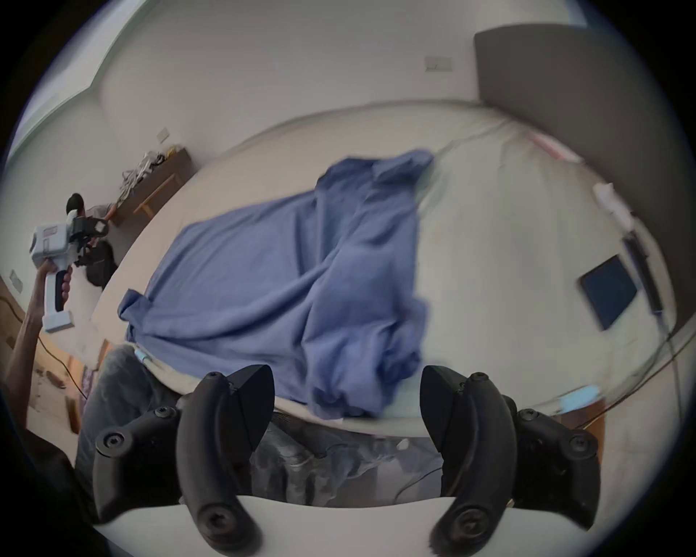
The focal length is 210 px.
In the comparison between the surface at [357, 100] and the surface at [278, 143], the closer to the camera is the surface at [278, 143].
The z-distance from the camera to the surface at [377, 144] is 17.9 in.
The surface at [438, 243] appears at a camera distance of 9.0 in.
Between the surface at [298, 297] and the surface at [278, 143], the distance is 34.5 in.
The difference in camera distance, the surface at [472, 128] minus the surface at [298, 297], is 9.2 in.
